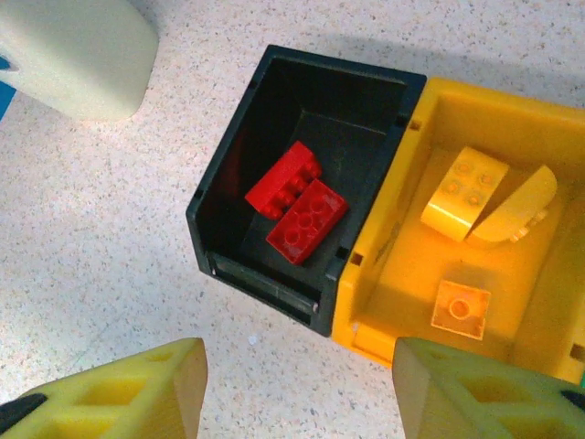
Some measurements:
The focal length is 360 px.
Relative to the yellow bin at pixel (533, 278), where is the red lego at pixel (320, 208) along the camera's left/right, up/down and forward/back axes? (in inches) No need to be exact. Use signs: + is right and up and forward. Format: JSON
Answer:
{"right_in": -6, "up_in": 2, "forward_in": 2}
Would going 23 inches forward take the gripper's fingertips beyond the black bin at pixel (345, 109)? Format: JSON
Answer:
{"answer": true}
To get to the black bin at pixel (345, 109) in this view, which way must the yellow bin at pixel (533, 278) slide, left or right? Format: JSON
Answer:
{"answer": "left"}
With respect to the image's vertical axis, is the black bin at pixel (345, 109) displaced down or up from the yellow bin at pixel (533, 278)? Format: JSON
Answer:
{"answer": "up"}
